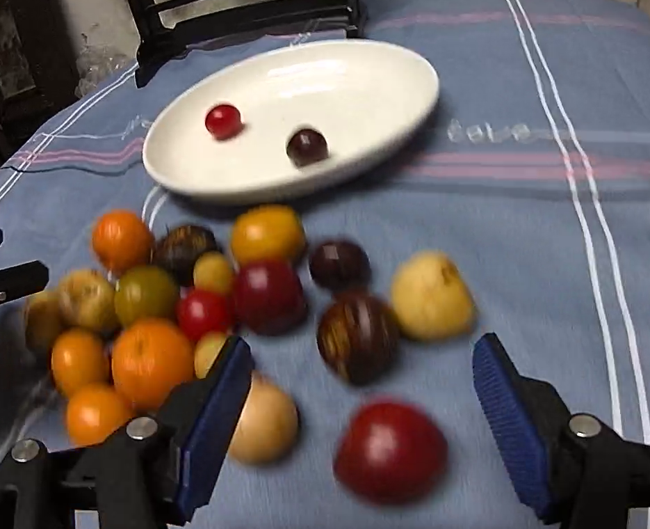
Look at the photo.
From where this photo was taken, how far away is point column 303, row 396 in mm? A rough figure will do.
about 189 millimeters
Q: distance between point column 383, row 328 and point column 205, row 360 in mm? A rough figure will do.
about 82 millimeters
How far does point column 193, row 122 lie from the point of view of this shot in mm? A rough figure will do.
about 388 millimeters
How far is point column 456, row 16 from me, looking through this camera in mm? A rough figure will do.
about 476 millimeters
In this picture, how far from the camera is point column 456, row 421 in mm? A rough figure will do.
about 164 millimeters
